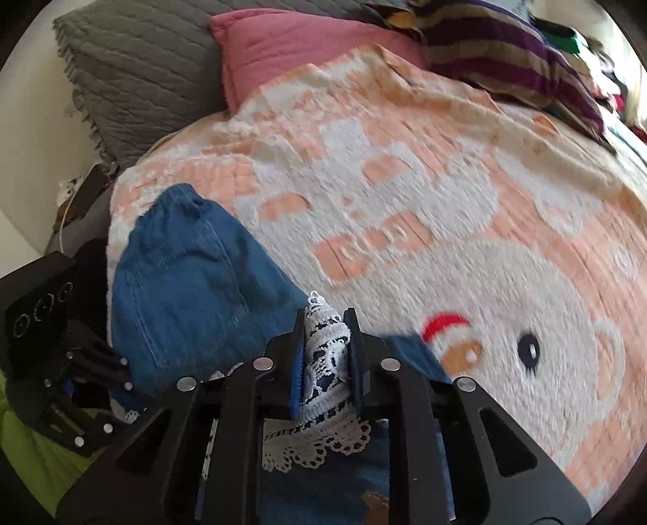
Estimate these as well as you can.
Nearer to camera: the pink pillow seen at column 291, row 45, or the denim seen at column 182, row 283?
The denim
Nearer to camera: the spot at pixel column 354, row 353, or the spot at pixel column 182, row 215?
The spot at pixel column 354, row 353
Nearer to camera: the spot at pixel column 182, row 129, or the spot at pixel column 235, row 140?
The spot at pixel column 235, row 140
